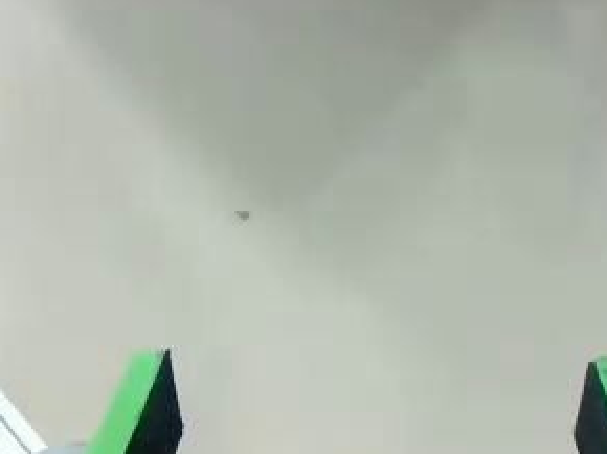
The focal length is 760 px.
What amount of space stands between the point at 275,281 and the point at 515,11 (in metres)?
0.180

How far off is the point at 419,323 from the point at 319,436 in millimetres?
77

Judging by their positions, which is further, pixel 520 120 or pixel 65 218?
pixel 65 218

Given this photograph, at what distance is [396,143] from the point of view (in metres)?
0.361

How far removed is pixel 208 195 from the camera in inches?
15.37

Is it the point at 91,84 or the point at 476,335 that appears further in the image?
the point at 91,84

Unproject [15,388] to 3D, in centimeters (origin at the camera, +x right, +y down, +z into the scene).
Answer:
(-17.5, 9.9, 42.5)

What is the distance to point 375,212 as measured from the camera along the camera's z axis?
363 millimetres

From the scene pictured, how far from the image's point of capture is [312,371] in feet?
1.213

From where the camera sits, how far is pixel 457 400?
0.348 metres

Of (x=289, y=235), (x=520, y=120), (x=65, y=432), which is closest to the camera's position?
(x=520, y=120)

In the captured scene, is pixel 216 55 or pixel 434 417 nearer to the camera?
pixel 434 417

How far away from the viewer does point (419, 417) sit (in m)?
0.353

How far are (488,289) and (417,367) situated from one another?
0.051m

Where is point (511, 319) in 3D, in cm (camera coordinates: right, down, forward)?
(9.7, 4.4, 34.1)

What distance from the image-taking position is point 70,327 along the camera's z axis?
1.358 feet

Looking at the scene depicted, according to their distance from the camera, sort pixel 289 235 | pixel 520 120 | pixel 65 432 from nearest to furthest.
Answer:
pixel 520 120, pixel 289 235, pixel 65 432

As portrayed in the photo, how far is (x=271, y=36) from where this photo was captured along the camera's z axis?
0.383 meters

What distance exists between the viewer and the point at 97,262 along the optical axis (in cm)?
41.0

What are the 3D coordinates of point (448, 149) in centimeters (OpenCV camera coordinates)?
(7.0, -3.7, 35.3)

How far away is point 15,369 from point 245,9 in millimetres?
251

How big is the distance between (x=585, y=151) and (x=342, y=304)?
138 mm

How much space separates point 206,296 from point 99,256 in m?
0.070
